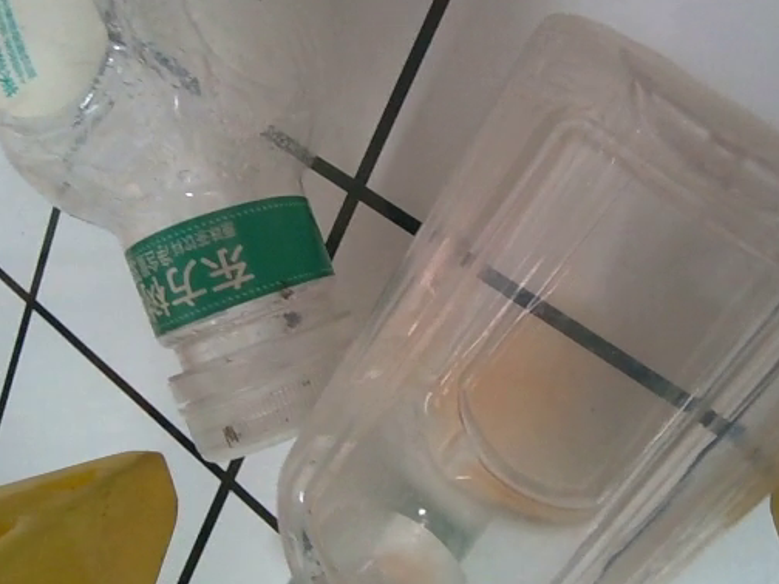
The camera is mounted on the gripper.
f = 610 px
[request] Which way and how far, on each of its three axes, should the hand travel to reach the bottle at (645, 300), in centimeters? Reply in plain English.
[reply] Should be 3.7cm right, 0.7cm up and 4.3cm forward.
